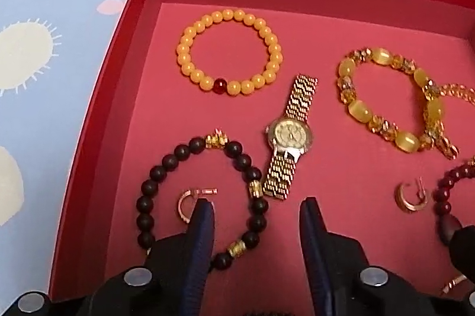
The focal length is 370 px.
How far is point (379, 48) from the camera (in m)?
0.230
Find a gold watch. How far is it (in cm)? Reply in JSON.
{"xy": [289, 132], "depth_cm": 18.0}
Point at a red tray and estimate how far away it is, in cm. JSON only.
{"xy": [329, 7], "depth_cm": 23.3}
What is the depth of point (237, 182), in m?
0.168
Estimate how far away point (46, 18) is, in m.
0.221
